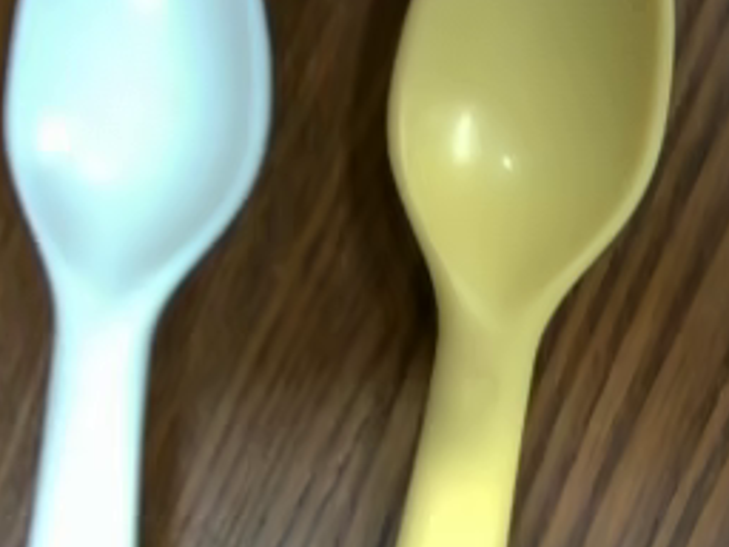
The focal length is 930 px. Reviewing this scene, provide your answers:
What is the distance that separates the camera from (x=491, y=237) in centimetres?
11.1

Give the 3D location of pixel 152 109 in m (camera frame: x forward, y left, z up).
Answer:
(0.115, 0.026, 0.020)

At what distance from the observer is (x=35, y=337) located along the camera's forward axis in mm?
133

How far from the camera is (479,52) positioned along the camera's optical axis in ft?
0.359

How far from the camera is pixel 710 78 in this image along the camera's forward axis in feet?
0.377

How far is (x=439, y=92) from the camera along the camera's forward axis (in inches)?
4.36

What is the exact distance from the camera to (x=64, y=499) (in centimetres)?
12.4

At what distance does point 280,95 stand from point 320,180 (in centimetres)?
1.2

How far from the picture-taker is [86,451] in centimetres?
12.2

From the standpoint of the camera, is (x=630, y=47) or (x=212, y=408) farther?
(x=212, y=408)

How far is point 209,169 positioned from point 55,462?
0.044 m

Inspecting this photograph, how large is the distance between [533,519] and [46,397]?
0.071m

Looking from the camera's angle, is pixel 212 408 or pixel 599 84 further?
pixel 212 408

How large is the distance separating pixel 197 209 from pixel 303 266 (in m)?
0.017

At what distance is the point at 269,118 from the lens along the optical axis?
11.8 cm

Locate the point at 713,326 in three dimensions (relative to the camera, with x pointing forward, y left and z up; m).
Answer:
(0.119, -0.046, -0.007)

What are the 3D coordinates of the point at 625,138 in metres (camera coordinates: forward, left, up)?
(0.109, -0.031, 0.016)

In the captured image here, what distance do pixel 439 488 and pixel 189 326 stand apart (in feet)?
0.136

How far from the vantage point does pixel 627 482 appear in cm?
12.3
